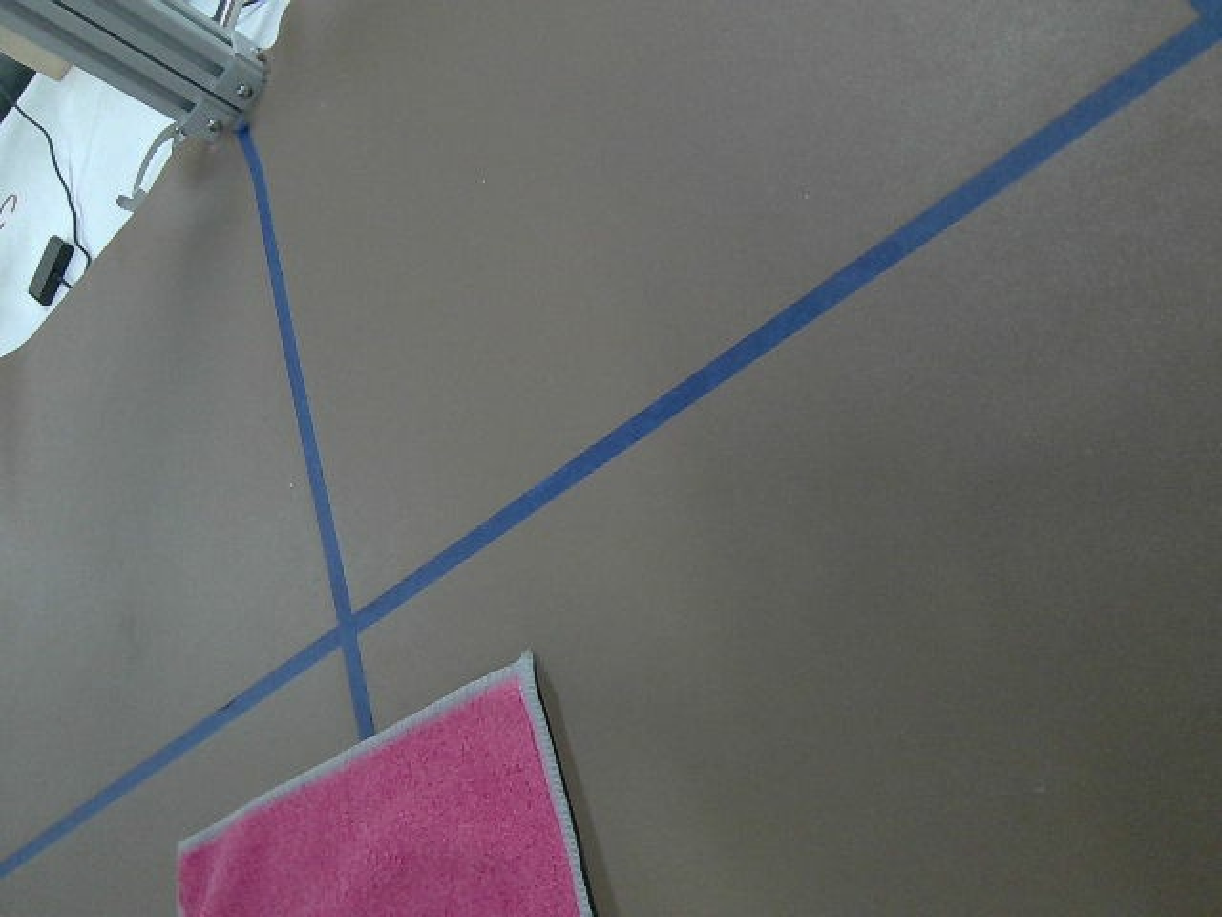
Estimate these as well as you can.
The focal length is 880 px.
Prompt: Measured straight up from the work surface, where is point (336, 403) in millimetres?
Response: approximately 0 millimeters

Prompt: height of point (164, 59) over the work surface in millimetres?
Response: approximately 59 millimeters

